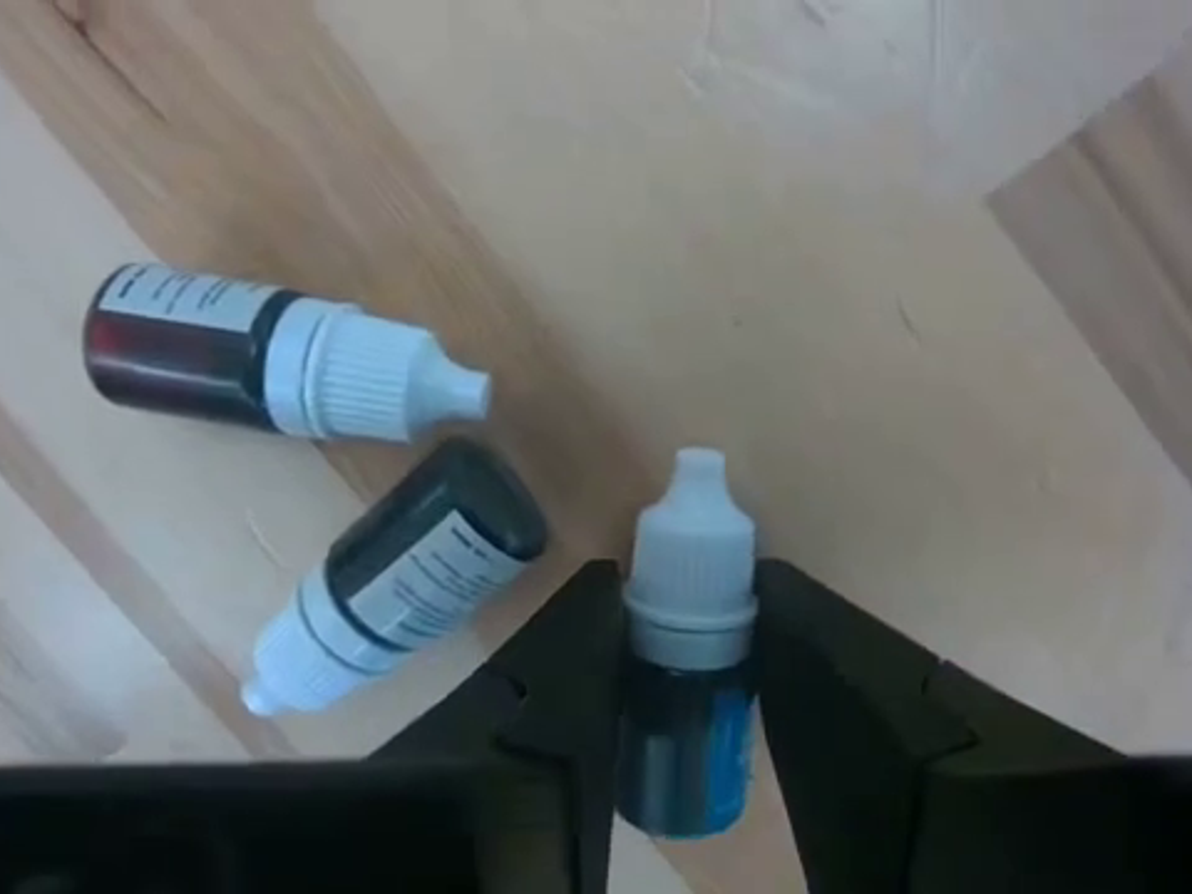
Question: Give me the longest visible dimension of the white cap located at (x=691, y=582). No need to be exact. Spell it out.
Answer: Three centimetres.

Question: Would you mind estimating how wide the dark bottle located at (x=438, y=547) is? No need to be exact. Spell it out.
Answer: Two centimetres.

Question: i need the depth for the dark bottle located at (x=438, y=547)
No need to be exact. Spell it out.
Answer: Ten centimetres.

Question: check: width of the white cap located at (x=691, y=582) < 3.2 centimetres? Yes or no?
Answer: Yes.

